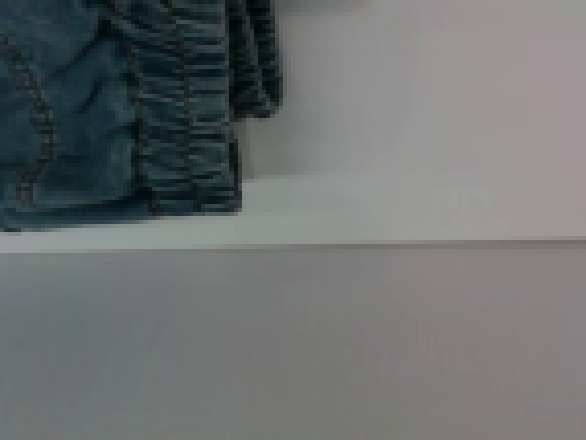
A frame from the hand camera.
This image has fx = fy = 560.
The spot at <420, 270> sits 34 cm from the camera.
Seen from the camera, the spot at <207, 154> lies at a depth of 25 cm.
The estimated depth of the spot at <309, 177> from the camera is 32 cm.
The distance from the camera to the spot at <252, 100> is 26 cm.
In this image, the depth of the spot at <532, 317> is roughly 31 cm.
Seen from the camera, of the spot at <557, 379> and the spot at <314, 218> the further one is the spot at <314, 218>.
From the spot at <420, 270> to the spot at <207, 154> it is 16 cm.
